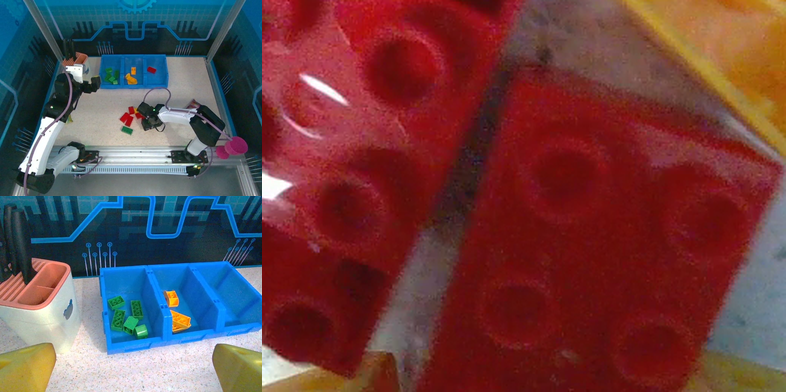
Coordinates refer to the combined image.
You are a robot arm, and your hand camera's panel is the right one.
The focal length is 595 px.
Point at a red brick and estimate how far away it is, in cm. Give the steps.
Pixel: (571, 308)
Endpoints: (450, 284), (695, 360)
Size in the image = √((695 − 450)² + (360 − 284)²) = 257 px
Real size ≈ 2.9 cm
Distance = focal length × real size ÷ size in the image = 595 × 2.9 ÷ 257 = 6.7 cm
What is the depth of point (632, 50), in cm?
7.9
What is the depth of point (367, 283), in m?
0.07
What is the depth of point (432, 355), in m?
0.07
